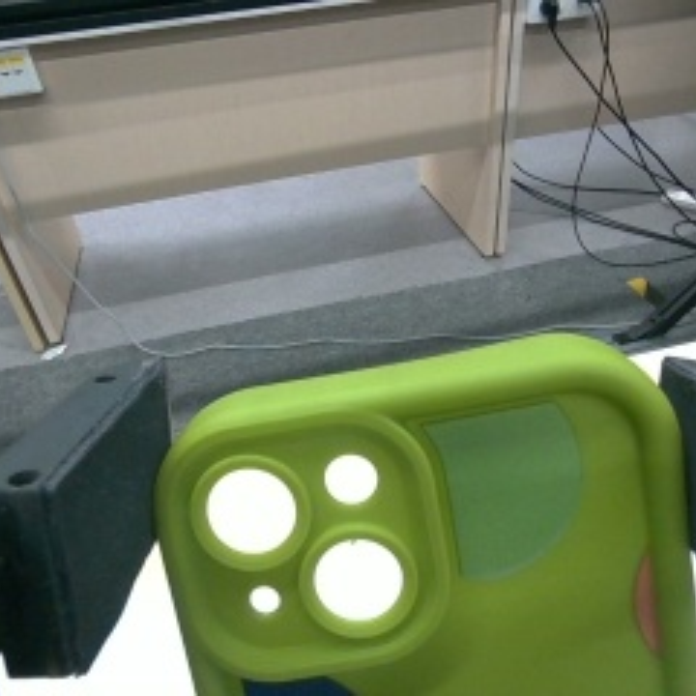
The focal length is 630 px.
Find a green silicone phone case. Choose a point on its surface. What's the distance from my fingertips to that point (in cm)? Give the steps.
Where the fingertips would meet: pixel (411, 390), depth: about 11.4 cm
Green silicone phone case: pixel (479, 465), depth: about 8.8 cm
Ahead = object depth - fingertip depth = 8.8 - 11.4 = -2.6 cm
Right of the fingertips: about 0.7 cm
Down from the fingertips: about 0.9 cm
Distance = sqrt(ahead^2 + right^2 + down^2) = sqrt((-2.6)^2 + 0.7^2 + 0.9^2) = 2.8 cm
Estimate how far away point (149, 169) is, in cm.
144.7
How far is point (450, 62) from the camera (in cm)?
143.7
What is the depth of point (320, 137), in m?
1.498
